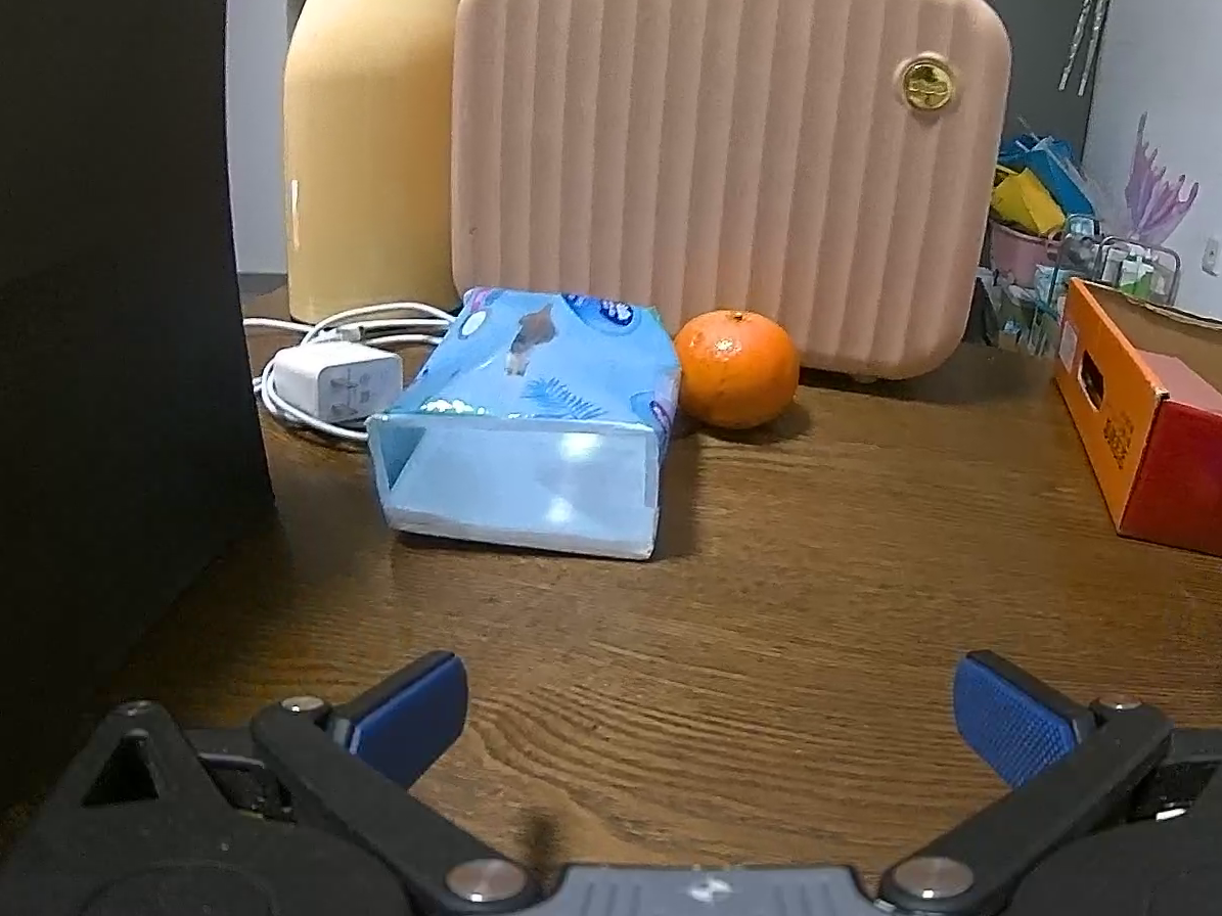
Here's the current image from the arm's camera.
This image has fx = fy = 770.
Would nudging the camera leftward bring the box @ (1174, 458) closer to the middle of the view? no
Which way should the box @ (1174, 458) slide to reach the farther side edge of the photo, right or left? left
